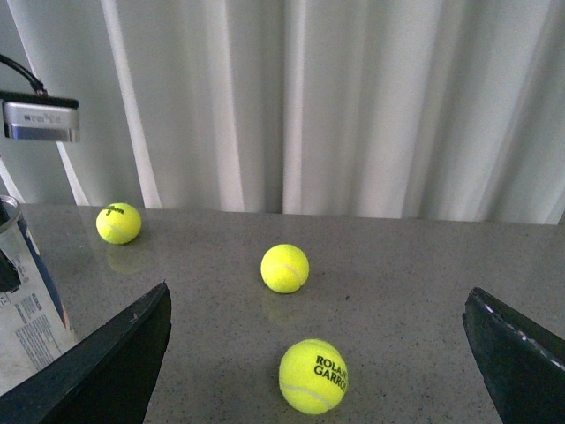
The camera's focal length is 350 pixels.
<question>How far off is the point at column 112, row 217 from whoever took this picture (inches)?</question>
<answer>Roughly 22.1 in</answer>
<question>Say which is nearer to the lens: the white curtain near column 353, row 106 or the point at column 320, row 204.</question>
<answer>The white curtain near column 353, row 106</answer>
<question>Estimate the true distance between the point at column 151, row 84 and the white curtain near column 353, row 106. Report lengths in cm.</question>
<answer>Roughly 34.1 cm</answer>
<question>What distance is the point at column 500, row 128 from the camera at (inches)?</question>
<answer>Roughly 23.3 in</answer>
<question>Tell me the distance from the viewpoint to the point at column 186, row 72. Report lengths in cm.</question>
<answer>Roughly 58.1 cm</answer>
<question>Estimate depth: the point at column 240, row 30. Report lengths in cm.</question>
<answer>Roughly 52.3 cm</answer>
